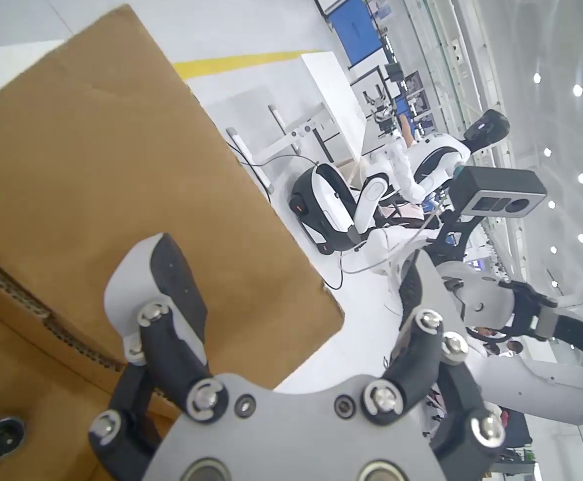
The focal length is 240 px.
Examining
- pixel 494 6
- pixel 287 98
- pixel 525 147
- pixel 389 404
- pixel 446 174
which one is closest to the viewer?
pixel 389 404

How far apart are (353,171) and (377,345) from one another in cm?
170.0

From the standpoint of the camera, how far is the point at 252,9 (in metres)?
2.452

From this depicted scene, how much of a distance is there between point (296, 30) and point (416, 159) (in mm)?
3304

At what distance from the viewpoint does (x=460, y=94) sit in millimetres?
5175

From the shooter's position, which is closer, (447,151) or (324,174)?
(447,151)

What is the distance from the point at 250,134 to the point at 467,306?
1886 millimetres

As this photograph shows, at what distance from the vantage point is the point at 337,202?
5.850 ft

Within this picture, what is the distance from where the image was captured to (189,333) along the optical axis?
0.084 meters

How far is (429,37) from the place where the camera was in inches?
184.84

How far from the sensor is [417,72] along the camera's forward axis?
5.161 meters

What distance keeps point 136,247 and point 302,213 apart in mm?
1763

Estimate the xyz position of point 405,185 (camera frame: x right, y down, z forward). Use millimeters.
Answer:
(663, -320, 1358)

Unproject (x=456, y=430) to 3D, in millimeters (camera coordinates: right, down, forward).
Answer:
(47, 54, 62)

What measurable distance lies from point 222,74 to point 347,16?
15.827 ft

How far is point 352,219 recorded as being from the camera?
1.906 metres

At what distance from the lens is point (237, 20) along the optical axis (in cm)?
213.3

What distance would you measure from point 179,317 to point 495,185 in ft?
0.783

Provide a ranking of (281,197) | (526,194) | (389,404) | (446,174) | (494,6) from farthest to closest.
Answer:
1. (494,6)
2. (281,197)
3. (446,174)
4. (526,194)
5. (389,404)

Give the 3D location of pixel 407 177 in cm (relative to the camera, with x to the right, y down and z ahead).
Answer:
(66.4, -36.1, 133.4)

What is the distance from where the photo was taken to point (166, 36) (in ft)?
4.595

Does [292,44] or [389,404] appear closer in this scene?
[389,404]

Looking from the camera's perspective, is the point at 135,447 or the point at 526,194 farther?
the point at 526,194
